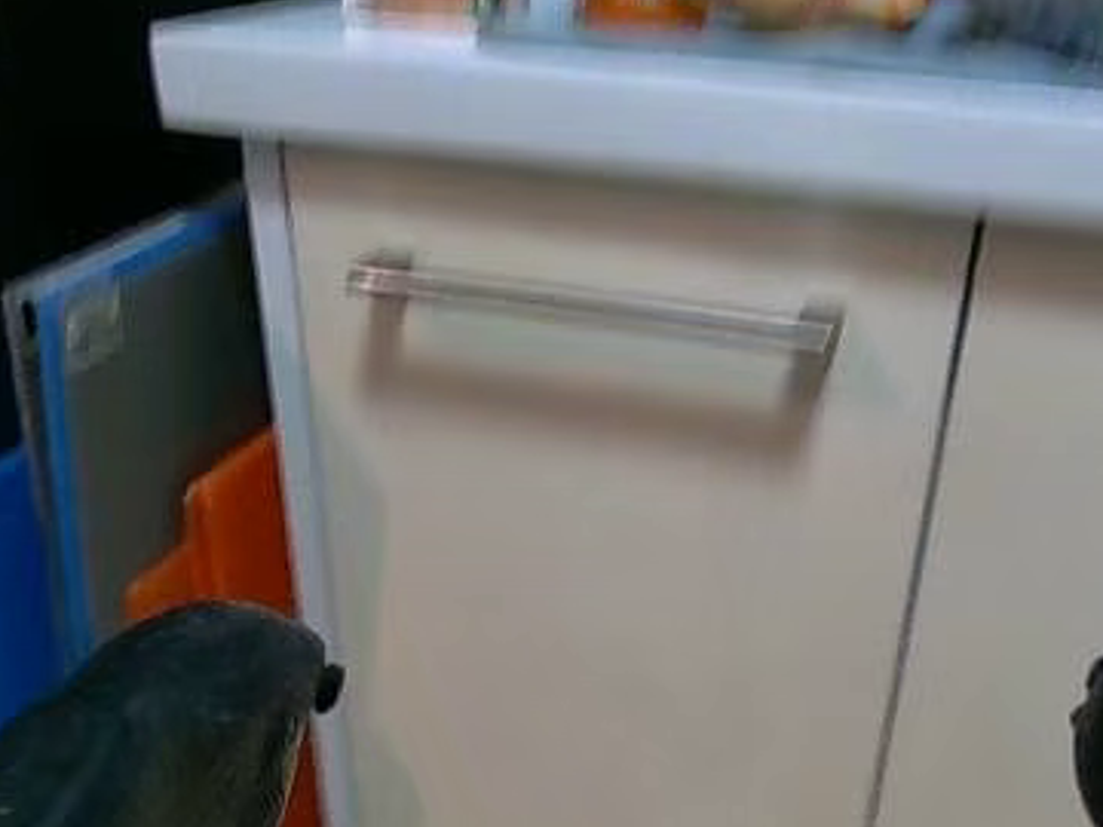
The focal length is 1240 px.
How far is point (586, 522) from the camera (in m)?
0.567
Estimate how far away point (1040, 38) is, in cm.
45.5
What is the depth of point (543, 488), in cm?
56.6
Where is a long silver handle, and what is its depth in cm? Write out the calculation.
Pixel: (381, 277)
Edge pixels: (351, 270), (840, 332)
Span in the image = √((840 − 351)² + (332 − 270)²) = 493 px
Actual span ≈ 21.2 cm
Depth = focal length × actual span / span in the image = 1240 × 21.2 / 493 = 53.3 cm
